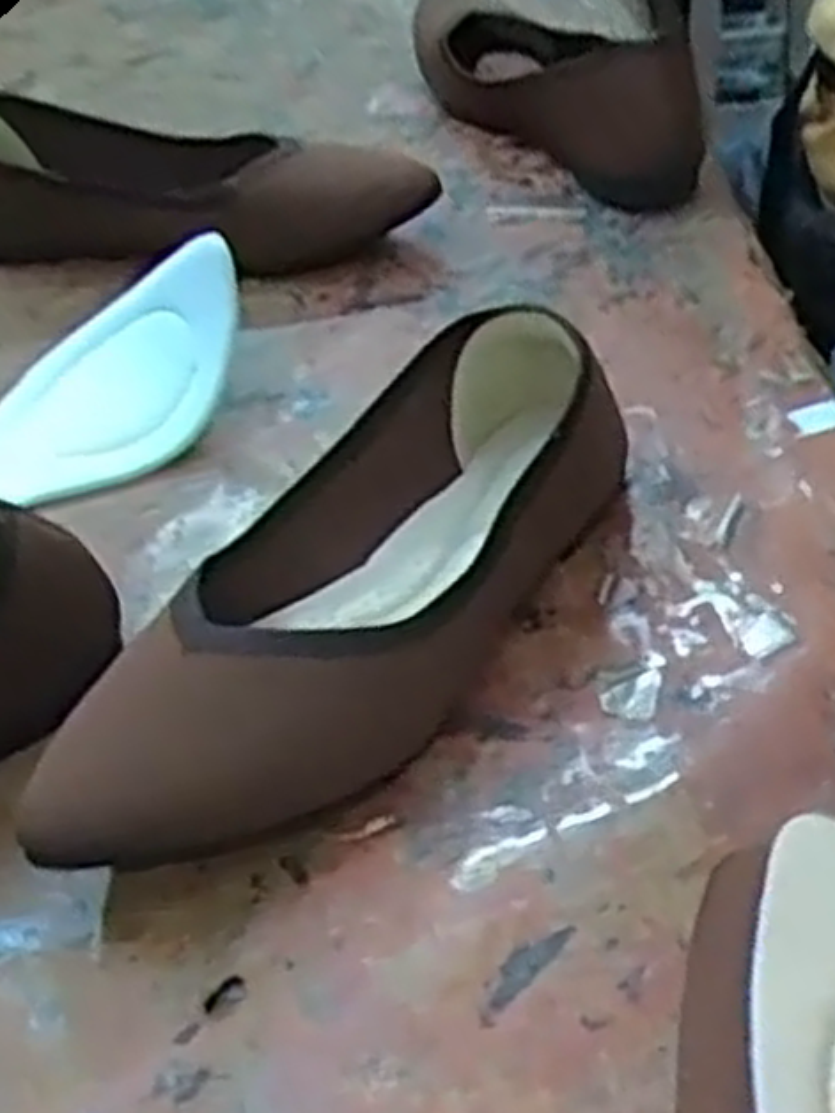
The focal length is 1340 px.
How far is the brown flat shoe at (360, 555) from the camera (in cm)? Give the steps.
Opposite edges: (39, 865), (575, 329)
Actual size across the line of sight ≈ 24.0 cm
Apparent size = √((575 − 39)² + (865 − 329)²) = 758 px
Depth = focal length × actual size ÷ apparent size = 1340 × 24.0 ÷ 758 = 42.4 cm
